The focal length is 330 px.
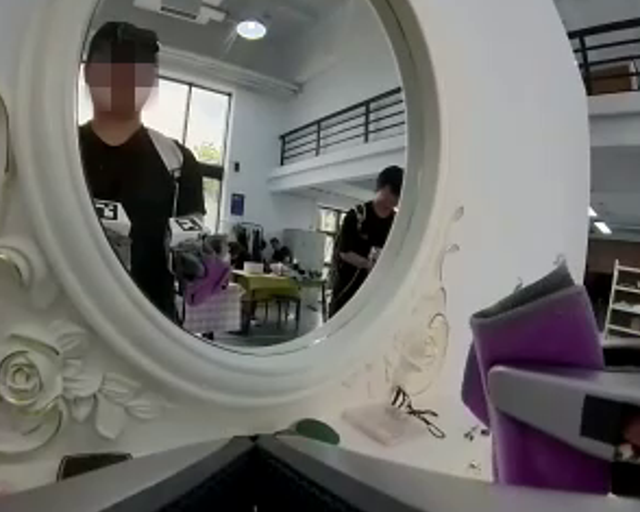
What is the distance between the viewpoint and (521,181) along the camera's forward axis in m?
0.63

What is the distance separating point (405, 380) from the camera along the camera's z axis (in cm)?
47.7

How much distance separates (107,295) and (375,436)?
0.35 m

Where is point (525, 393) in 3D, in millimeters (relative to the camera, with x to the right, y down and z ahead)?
(101, 63, 143)

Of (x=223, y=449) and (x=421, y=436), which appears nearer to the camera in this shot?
(x=223, y=449)

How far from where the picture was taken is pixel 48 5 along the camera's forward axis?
0.562 ft

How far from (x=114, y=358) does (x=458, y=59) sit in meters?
0.63

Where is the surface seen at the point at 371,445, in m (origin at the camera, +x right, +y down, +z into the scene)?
(0.069, 0.228, 0.367)

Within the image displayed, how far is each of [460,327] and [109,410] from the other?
0.53m

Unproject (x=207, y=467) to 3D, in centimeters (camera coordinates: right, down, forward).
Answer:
(-2.9, 5.9, 7.7)

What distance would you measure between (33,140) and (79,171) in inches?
1.65

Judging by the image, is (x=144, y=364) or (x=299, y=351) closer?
(x=144, y=364)

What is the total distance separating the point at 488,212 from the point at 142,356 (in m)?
0.57

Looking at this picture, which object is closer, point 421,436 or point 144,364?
point 144,364

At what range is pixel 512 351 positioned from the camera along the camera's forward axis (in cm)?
15.9

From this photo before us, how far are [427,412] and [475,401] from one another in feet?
1.09

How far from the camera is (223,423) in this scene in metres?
0.31

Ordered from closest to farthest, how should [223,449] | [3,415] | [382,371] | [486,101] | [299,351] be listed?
[223,449], [3,415], [299,351], [382,371], [486,101]

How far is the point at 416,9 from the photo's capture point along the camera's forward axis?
0.43 m

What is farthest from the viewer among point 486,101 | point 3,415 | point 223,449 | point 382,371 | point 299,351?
point 486,101

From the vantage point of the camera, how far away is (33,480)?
0.17m

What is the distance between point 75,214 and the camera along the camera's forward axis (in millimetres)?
204

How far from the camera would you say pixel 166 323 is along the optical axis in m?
0.26
